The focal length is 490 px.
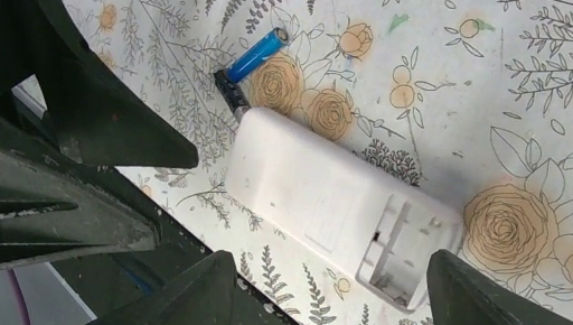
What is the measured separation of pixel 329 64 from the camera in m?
0.26

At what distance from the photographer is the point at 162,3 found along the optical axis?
13.41 inches

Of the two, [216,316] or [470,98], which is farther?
[470,98]

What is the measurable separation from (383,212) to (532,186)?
0.06 meters

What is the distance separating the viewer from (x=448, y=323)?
11.5 centimetres

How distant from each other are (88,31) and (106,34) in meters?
0.02

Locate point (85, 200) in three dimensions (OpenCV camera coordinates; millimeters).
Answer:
(-80, 16, 203)

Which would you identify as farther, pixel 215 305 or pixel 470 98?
pixel 470 98

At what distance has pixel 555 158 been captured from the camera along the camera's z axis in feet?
0.61

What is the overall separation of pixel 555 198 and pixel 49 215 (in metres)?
0.21

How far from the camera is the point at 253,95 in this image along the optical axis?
0.953ft

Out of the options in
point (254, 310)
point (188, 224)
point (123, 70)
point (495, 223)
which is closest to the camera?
point (495, 223)

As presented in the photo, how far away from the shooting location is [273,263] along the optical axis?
28.4 centimetres

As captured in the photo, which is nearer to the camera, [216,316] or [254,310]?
[216,316]

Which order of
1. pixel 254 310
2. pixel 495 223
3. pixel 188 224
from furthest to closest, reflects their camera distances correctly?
pixel 188 224, pixel 254 310, pixel 495 223

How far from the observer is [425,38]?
0.727ft

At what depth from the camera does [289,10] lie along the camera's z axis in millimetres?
272

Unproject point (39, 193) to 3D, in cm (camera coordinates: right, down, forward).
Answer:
(-9.8, 1.3, 20.2)

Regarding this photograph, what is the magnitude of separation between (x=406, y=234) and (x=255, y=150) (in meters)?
0.10

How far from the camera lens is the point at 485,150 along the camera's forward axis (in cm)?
20.5

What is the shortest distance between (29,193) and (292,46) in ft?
0.48

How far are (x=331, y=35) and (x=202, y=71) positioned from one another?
10.0cm

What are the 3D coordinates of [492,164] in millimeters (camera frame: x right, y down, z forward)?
(89, 1, 202)
